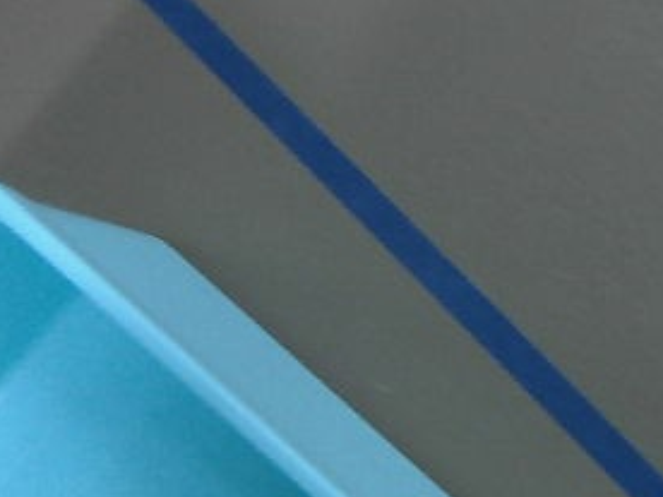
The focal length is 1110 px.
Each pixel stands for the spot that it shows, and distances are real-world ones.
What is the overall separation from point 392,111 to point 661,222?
0.259 feet

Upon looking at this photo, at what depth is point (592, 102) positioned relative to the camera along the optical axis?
294 millimetres

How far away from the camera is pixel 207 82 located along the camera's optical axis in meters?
0.313

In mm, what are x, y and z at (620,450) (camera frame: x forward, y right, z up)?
(294, 77, -54)

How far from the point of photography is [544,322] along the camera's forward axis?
0.298 m

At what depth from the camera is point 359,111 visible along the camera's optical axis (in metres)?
0.304

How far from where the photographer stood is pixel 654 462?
0.961 ft

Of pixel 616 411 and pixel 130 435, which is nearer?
pixel 616 411

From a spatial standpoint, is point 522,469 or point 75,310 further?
point 75,310

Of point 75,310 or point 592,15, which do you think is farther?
point 75,310

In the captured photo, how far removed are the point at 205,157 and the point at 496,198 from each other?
8.1cm

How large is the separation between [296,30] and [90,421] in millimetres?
121

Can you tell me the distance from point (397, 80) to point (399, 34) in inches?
0.50

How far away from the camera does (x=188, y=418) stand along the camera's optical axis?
0.318 metres

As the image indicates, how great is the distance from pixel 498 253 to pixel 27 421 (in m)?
0.137

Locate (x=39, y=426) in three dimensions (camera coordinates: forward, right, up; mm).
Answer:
(324, -79, -48)

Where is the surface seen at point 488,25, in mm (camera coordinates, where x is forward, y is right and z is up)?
(299, 43, 61)

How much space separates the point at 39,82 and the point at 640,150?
0.552 ft

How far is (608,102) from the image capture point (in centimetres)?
29.3

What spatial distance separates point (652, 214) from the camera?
0.958 ft

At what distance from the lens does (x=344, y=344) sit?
308 millimetres
